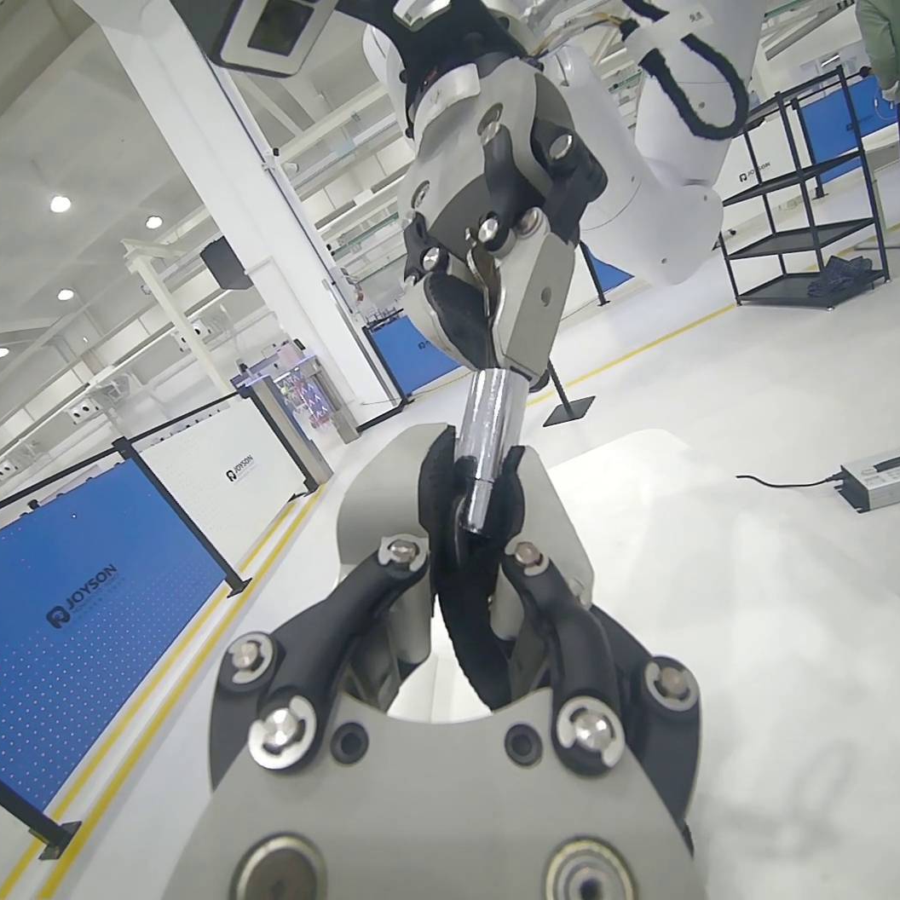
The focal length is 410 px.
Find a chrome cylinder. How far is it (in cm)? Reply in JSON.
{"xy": [489, 432], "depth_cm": 12.2}
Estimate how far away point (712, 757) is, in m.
0.25
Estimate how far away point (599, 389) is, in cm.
270.6
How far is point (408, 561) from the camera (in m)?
0.09
